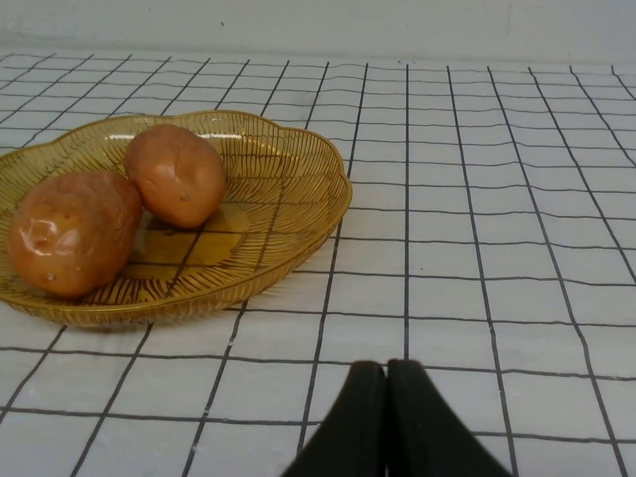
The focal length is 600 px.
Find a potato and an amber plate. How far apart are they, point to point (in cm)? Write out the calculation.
Potato: at (78, 214), depth ≈ 32.9 cm
Amber plate: at (196, 270), depth ≈ 38.3 cm
Difference in the image plane ≈ 5.9 cm
Depth difference = 38.3 - 32.9 = 5.4 cm
Total distance = √(difference in the image plane² + depth difference²) = √(5.9² + 5.4²) = 8.0 cm
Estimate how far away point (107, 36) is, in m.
0.756
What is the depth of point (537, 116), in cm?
59.8
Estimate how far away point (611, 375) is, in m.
0.314
